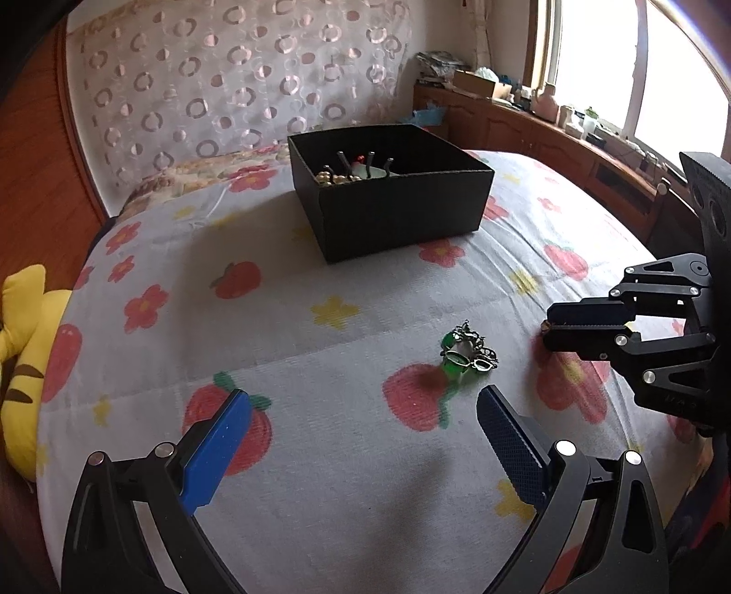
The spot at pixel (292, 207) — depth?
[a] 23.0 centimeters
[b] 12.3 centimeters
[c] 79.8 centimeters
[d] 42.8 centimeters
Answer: a
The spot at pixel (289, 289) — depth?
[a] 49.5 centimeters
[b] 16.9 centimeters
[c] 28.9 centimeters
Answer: b
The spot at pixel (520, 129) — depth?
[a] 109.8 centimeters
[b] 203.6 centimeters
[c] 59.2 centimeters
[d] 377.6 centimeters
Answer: a
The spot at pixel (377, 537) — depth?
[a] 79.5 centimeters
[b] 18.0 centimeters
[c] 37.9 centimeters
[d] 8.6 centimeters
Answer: d
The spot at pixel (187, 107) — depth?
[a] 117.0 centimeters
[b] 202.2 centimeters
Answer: a
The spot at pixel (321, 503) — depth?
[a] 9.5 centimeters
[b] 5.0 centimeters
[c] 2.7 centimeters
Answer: a
